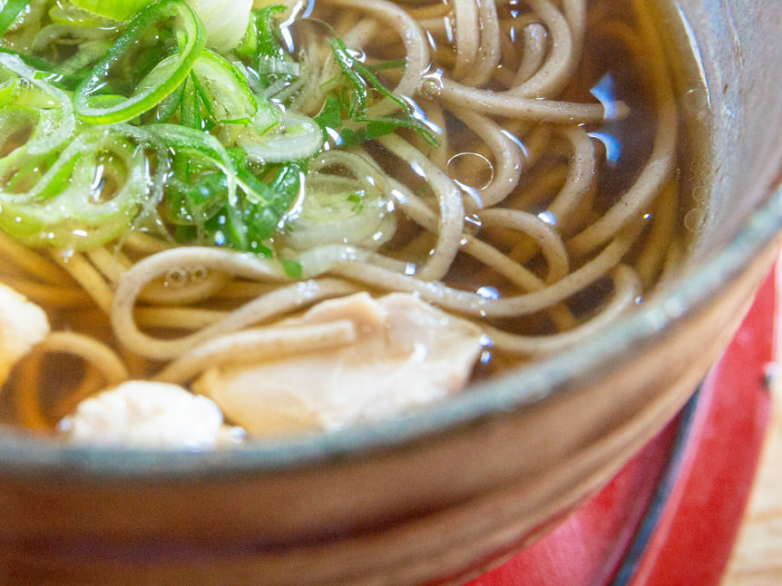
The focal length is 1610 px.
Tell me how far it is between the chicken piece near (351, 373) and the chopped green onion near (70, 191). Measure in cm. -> 4
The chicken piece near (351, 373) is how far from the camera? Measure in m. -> 0.17
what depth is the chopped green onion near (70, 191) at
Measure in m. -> 0.19
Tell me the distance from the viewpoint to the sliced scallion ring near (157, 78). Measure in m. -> 0.19
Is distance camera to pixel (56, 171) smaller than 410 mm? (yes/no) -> yes
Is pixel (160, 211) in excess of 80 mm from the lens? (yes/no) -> yes
